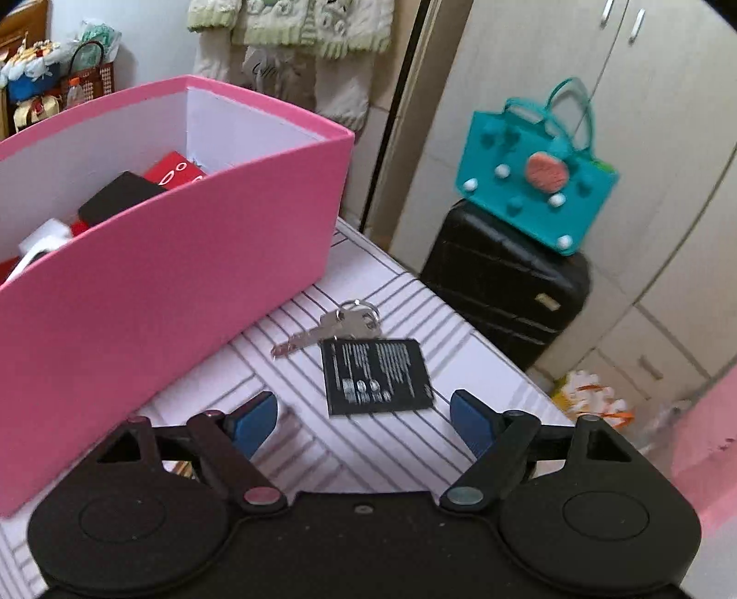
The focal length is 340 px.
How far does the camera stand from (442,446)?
7.70 inches

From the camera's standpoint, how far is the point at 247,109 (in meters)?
0.21

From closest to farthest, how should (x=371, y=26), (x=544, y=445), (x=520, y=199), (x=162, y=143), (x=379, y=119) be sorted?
(x=544, y=445) < (x=162, y=143) < (x=520, y=199) < (x=371, y=26) < (x=379, y=119)

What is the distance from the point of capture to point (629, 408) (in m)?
0.80

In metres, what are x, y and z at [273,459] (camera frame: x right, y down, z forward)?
(-0.048, 0.074, 0.169)

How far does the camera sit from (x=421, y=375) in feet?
0.73

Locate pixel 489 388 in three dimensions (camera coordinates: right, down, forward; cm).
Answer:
(9.1, 4.9, 23.2)

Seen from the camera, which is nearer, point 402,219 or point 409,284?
point 409,284

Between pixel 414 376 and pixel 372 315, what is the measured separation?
0.178 feet

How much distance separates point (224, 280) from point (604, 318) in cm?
94.7

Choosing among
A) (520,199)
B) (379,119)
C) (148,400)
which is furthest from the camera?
(379,119)

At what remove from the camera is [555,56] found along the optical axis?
1.697 feet

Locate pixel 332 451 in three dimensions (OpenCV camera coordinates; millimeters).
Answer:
(-17, 73, 180)

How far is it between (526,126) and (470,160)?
5.79 inches

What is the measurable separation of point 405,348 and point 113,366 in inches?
7.06

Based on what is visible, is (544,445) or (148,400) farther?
(148,400)

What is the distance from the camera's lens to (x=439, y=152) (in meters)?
0.86

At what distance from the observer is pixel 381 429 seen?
19.5cm

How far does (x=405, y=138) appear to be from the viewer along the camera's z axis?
3.494 feet

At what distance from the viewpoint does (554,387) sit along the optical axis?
3.147 ft

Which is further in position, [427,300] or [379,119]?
[379,119]

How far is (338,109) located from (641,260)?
102.7 cm

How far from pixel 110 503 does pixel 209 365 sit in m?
0.15
